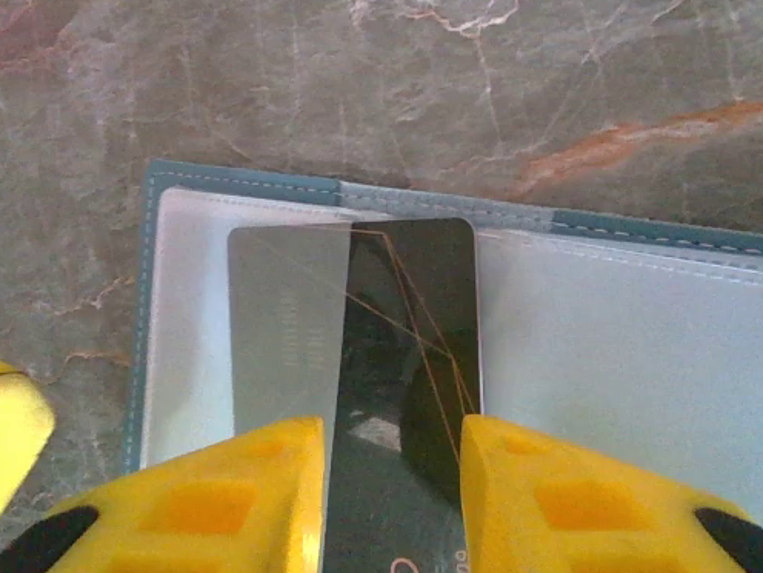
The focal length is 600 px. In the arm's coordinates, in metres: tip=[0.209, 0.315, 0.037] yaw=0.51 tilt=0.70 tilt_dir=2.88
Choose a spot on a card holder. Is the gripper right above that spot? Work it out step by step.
Card holder: at (663, 348)
Going straight down, the gripper lands at: (426, 425)
Offset right in the image ~ 0.036 m
Offset up in the image ~ 0.015 m
Image right, in the arm's axes = (cos(yaw), sin(yaw)) = (cos(0.51), sin(0.51)) = (0.873, 0.488)
Image up, in the arm's axes = (-sin(yaw), cos(yaw)) = (-0.488, 0.873)
Move = offset right * image right + offset up * image up = 0.036 * (0.873, 0.488) + 0.015 * (-0.488, 0.873) = (0.024, 0.031) m
Goal = tip + move = (0.209, 0.315) + (0.024, 0.031) = (0.233, 0.346) m
Length of the move = sqrt(0.024**2 + 0.031**2) = 0.039 m
Lined up (within 0.02 m)? 0.039 >= 0.02, so no
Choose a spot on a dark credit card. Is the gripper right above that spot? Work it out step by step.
Dark credit card: at (409, 318)
Going straight down, the gripper lands at: (426, 425)
Offset right in the image ~ -0.004 m
Offset up in the image ~ 0.018 m
Image right, in the arm's axes = (cos(yaw), sin(yaw)) = (cos(0.51), sin(0.51)) = (0.873, 0.488)
Image up, in the arm's axes = (-sin(yaw), cos(yaw)) = (-0.488, 0.873)
Move = offset right * image right + offset up * image up = -0.004 * (0.873, 0.488) + 0.018 * (-0.488, 0.873) = (-0.012, 0.014) m
Goal = tip + move = (0.209, 0.315) + (-0.012, 0.014) = (0.197, 0.329) m
Length of the move = sqrt((-0.012)**2 + 0.014**2) = 0.018 m
Lined up (within 0.02 m)? 0.018 < 0.02, so yes
